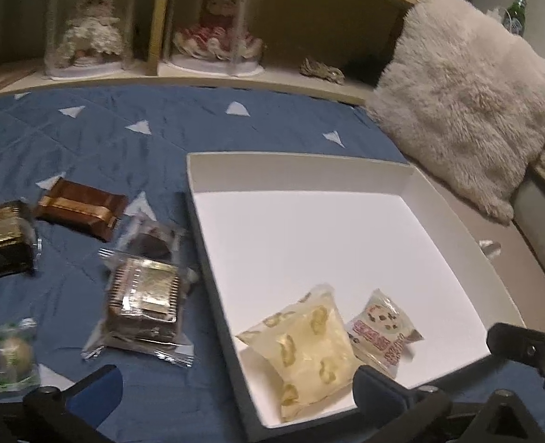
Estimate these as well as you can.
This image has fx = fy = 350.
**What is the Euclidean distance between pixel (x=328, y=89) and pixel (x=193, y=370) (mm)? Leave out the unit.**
619

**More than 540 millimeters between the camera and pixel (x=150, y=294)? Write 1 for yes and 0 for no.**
0

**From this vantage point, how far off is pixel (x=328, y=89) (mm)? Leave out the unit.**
686

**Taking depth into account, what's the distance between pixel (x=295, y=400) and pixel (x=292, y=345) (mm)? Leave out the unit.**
39

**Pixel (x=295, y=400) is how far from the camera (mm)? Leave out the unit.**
216

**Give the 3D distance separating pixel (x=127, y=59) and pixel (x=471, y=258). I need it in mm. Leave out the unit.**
628

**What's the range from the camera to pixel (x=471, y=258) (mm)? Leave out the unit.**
381

